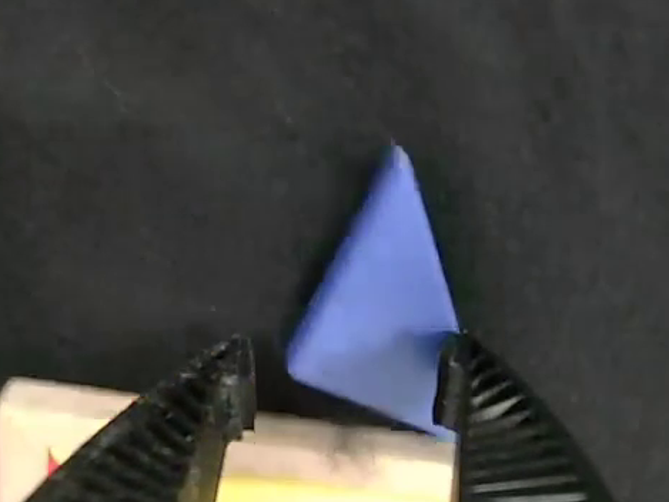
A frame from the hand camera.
[request] closest to cam between the blue triangle located at (x=378, y=298) and the desk located at (x=59, y=83)?
1: the blue triangle 2: the desk
[reply] 2: the desk
[request] depth from camera for point (x=502, y=347)
1: 7 centimeters 2: 3 centimeters 3: 32 centimeters 4: 15 centimeters
[reply] 4: 15 centimeters
[request] From this vantage point, how far off is the tray located at (x=59, y=412)?
1: 55 centimeters 2: 14 centimeters 3: 7 centimeters 4: 28 centimeters
[reply] 2: 14 centimeters
[request] How much extra depth does point (x=347, y=412) have over point (x=662, y=126)?
1: 4 centimeters 2: 2 centimeters
[reply] 2: 2 centimeters
[request] What's the depth to point (x=274, y=297)?
1: 27 centimeters 2: 14 centimeters
[reply] 2: 14 centimeters
[request] Pick the nearer of point (x=479, y=358) and point (x=181, y=501).
1: point (x=479, y=358) 2: point (x=181, y=501)
[reply] 2: point (x=181, y=501)
[request] What depth does the camera see point (x=460, y=10) at?
1: 12 centimeters 2: 7 centimeters 3: 4 centimeters 4: 21 centimeters
[reply] 1: 12 centimeters
[request] How far is the tray located at (x=59, y=412) away from the blue triangle located at (x=378, y=298)?
1: 7 centimeters 2: 5 centimeters
[reply] 1: 7 centimeters
